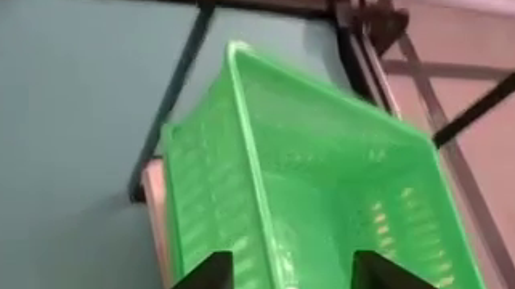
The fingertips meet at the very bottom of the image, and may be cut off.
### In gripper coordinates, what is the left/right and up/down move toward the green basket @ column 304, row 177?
Right: 1.6 centimetres and down: 4.1 centimetres.

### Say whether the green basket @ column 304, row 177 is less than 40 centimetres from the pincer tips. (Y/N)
Y.

